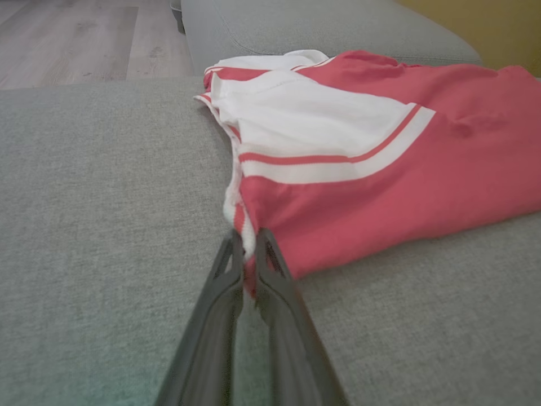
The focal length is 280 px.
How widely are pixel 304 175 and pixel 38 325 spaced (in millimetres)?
122

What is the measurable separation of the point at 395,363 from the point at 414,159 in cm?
11.0

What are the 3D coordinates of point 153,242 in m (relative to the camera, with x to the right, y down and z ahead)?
(-0.053, 0.018, 0.120)

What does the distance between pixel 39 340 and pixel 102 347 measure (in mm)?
23

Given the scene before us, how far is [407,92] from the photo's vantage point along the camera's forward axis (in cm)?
25.3

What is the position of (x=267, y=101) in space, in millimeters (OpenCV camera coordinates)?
(-2, -66, 182)

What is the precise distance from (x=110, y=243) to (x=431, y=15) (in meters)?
0.948

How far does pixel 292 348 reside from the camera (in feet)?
0.199

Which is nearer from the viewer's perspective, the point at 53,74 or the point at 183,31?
the point at 53,74

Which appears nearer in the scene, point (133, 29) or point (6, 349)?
point (6, 349)

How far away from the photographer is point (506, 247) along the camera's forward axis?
14.5 centimetres

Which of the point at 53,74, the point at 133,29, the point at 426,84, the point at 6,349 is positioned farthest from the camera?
the point at 133,29

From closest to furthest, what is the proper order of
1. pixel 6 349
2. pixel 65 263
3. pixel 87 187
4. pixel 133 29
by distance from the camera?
pixel 6 349
pixel 65 263
pixel 87 187
pixel 133 29

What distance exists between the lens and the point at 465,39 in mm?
669

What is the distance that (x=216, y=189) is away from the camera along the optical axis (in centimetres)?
14.7

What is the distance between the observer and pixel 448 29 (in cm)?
64.6

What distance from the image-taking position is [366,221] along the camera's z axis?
132 millimetres

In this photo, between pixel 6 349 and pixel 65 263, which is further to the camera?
pixel 65 263

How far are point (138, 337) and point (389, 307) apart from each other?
0.098m

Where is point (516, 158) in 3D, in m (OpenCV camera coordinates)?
(0.159, -0.029, 0.186)

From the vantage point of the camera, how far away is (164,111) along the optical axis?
0.203 metres

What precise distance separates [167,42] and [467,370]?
62.59 inches

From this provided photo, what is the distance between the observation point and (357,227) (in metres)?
0.129
